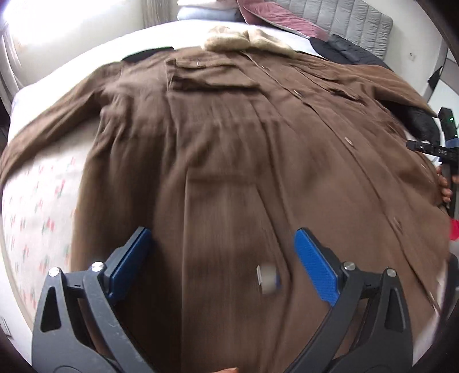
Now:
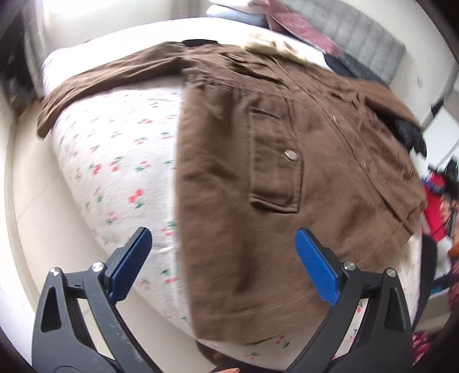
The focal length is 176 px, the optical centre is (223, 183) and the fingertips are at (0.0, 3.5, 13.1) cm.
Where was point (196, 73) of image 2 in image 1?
[107, 119]
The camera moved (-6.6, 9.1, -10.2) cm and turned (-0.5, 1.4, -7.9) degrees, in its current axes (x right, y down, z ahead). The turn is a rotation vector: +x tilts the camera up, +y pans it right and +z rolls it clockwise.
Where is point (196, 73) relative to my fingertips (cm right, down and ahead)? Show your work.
Match in image 1: (107, 119)
Lens distortion: too large to triangulate
Estimated depth: about 25.8 cm
Right of the camera: about -4.8 cm
Down from the camera: about -19.1 cm
From the fingertips = (right, down, depth) - fingertips = (-4.8, -19.1, 25.8) - (0.0, 3.5, 13.1) = (-4.8, -22.6, 12.7) cm
Between the fingers? no
